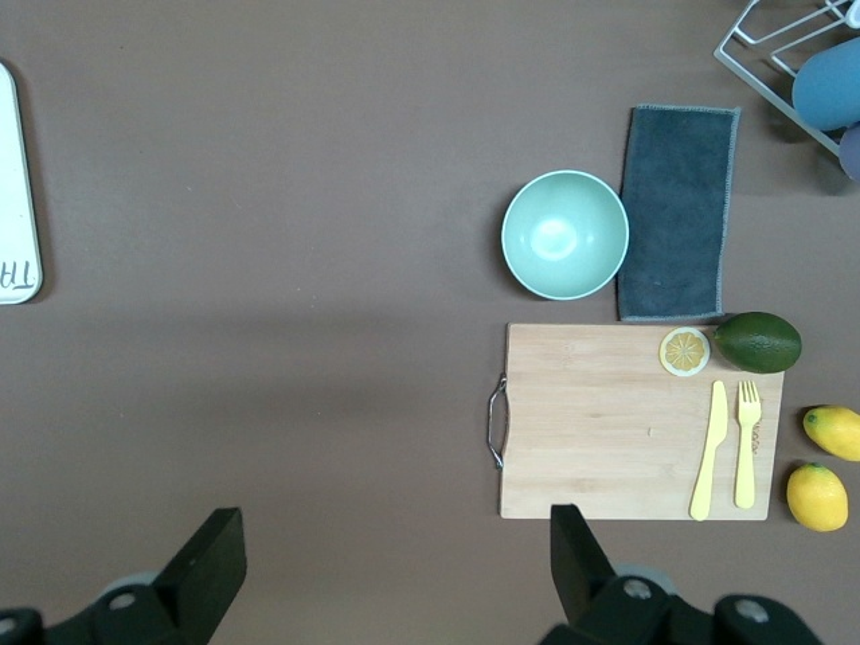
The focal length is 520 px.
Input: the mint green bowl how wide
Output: 132 mm
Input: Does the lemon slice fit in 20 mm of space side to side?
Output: no
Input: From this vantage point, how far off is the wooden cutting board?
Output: 612 mm
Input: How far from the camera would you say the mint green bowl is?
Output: 578 mm
